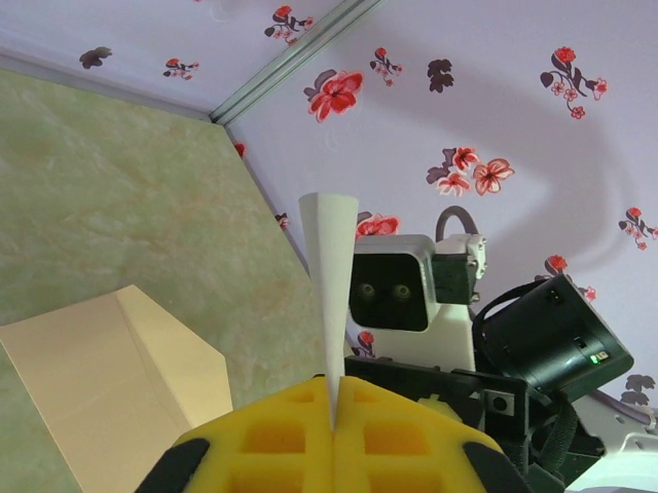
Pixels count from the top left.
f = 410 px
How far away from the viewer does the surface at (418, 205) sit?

Depth: 75.2 centimetres.

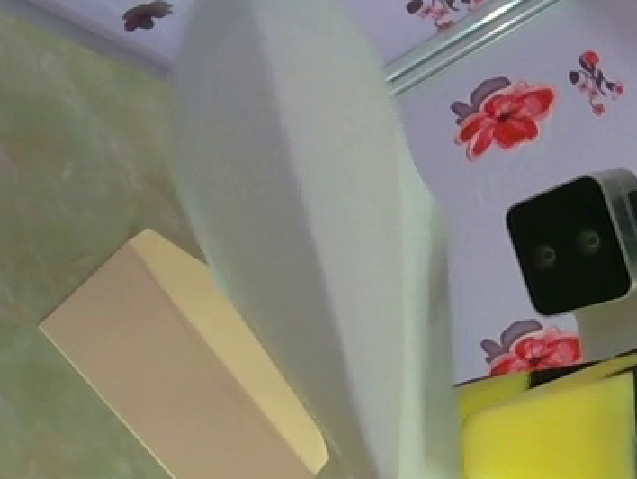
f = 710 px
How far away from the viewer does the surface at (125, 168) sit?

Depth: 51.4 centimetres.

